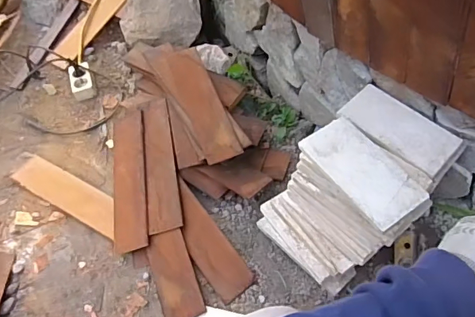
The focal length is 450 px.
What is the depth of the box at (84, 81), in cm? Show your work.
Opposite edges: (77, 64), (88, 99)
Actual size ≈ 9.9 cm
Size in the image = √((88 - 77)² + (99 - 64)²) = 37 px
Depth = focal length × actual size / size in the image = 450 × 9.9 / 37 = 120.4 cm
